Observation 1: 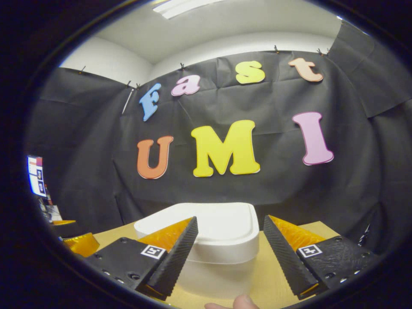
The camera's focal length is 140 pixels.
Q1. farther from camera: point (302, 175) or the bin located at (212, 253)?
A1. point (302, 175)

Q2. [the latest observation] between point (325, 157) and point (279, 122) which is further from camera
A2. point (279, 122)

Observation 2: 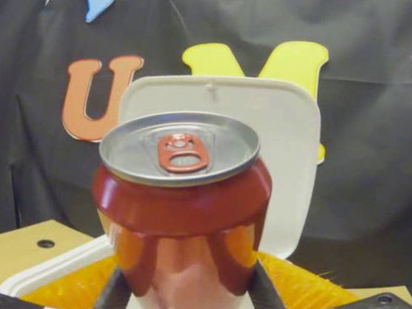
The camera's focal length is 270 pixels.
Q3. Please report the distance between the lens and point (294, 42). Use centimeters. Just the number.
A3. 52.2

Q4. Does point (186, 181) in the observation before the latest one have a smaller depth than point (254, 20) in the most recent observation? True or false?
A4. False.

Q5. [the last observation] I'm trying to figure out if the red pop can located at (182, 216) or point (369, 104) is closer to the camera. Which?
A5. red pop can located at (182, 216)

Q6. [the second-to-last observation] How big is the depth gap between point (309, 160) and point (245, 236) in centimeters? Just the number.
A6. 34.4

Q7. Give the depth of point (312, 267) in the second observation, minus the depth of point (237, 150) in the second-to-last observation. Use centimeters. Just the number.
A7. -14.2

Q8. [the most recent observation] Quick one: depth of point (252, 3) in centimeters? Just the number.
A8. 55.4

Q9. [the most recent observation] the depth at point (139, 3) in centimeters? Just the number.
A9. 68.3

